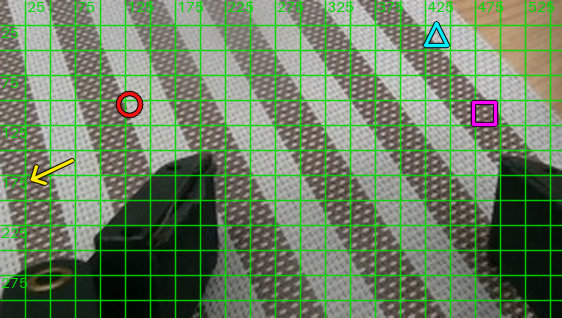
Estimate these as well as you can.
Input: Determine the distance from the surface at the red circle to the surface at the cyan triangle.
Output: 9.4 centimetres
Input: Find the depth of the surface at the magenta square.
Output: 12.1 centimetres
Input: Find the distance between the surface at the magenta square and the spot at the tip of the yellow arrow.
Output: 12.1 centimetres
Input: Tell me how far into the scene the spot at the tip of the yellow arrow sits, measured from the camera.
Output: 11.8 centimetres
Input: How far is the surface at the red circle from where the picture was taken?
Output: 12.9 centimetres
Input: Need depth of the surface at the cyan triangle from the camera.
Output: 13.7 centimetres
